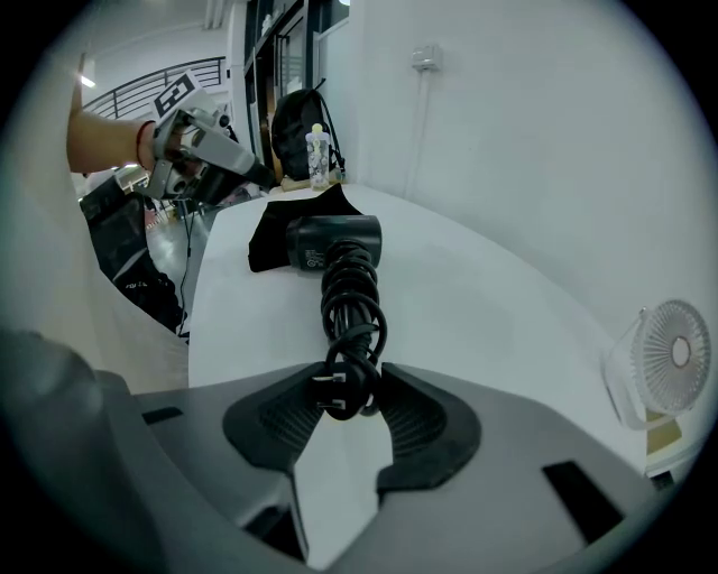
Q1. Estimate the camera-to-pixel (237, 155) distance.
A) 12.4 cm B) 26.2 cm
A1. A

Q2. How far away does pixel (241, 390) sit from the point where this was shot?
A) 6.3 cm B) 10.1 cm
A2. A

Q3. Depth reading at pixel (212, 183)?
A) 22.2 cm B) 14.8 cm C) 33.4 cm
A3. B

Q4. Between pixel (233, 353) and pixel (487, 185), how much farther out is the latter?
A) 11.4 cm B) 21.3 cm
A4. B

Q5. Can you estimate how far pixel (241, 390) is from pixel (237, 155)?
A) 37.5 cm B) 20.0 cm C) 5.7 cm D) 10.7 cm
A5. B

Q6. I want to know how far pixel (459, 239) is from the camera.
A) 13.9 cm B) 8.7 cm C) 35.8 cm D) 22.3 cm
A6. C

